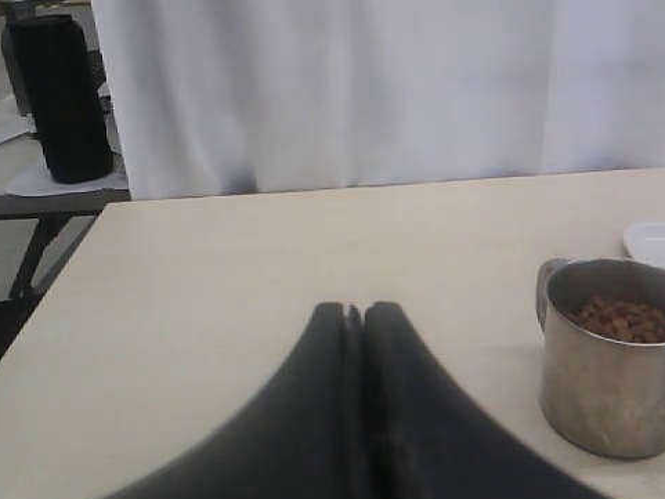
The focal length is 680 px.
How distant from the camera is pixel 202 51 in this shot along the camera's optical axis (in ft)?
2.06

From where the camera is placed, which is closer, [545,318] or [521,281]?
[545,318]

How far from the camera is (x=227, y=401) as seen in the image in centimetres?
43.8

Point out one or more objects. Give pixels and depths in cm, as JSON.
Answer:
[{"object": "black cylinder", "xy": [64, 94], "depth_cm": 74.9}]

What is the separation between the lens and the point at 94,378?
47.1 centimetres

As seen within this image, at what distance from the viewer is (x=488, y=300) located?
1.660 feet

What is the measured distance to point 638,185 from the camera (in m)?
0.66

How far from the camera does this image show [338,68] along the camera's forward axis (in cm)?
63.2

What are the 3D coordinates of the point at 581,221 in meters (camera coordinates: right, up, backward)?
(0.223, 0.025, -0.600)

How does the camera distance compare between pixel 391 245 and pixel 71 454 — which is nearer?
pixel 71 454

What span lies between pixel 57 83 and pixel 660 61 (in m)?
0.62

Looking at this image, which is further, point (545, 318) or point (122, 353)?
point (122, 353)

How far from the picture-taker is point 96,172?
0.80m

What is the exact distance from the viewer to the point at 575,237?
1.891ft

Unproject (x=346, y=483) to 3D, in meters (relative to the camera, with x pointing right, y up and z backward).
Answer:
(0.001, -0.021, -0.065)

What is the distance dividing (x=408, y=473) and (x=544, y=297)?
13.20 inches

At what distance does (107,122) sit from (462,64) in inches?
18.33

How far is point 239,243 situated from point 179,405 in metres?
0.21
